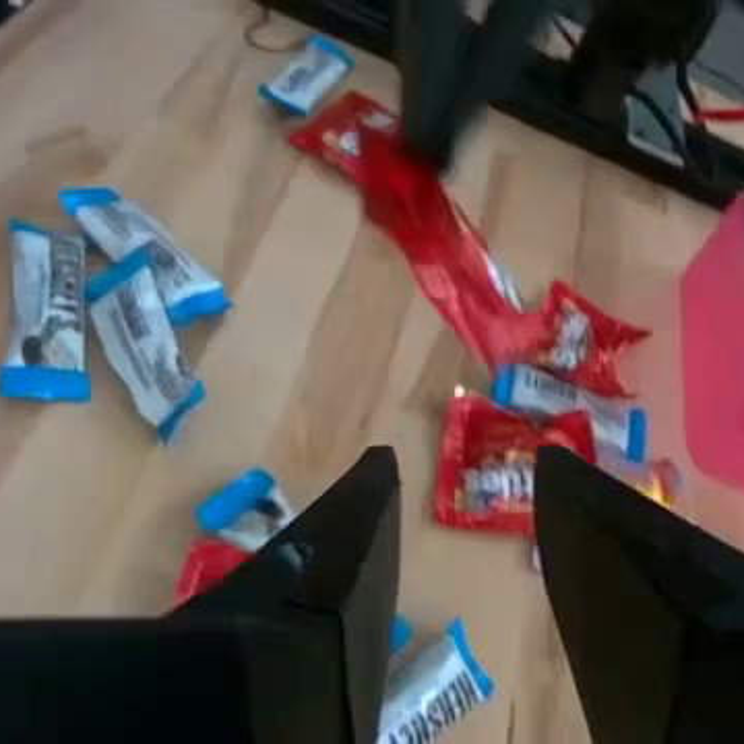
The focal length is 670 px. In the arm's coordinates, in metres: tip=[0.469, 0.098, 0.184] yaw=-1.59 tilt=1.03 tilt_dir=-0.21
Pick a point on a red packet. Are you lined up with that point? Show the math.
Red packet: pixel (503, 466)
Spot straight below the gripper: (295, 699)
Offset right in the picture ≈ 0.084 m
Offset up in the picture ≈ 0.105 m
Picture right, in the arm's axes = (cos(yaw), sin(yaw)) = (cos(-1.59), sin(-1.59)) = (-0.019, -1.000)
Picture up, in the arm's axes = (-sin(yaw), cos(yaw)) = (1.000, -0.019)
Move = offset right × picture right + offset up × picture up = 0.084 × (-0.019, -1.000) + 0.105 × (1.000, -0.019) = (0.103, -0.086) m
Target = tip + move = (0.469, 0.098) + (0.103, -0.086) = (0.572, 0.012) m
Length of the move = √(0.103² + (-0.086)²) = 0.134 m
Lined up (within 0.02 m)? 0.134 ≥ 0.02, so no
